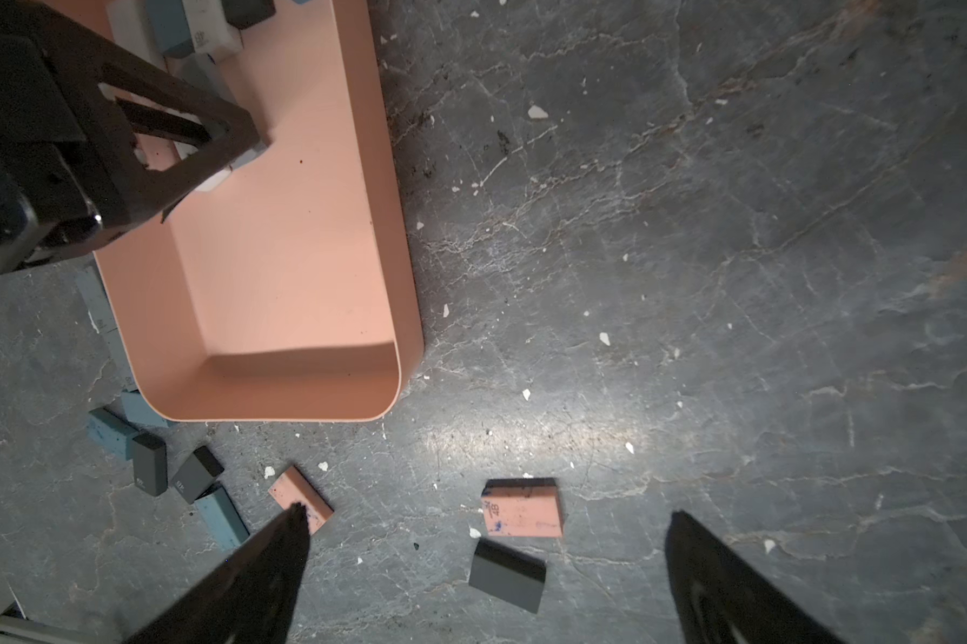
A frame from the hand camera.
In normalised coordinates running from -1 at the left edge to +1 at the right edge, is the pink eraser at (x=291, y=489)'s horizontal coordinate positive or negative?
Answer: negative
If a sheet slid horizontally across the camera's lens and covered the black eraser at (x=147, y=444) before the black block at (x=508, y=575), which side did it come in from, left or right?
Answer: left
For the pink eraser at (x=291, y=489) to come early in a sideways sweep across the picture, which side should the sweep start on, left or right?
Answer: left
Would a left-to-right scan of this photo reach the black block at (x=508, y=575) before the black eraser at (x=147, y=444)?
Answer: no
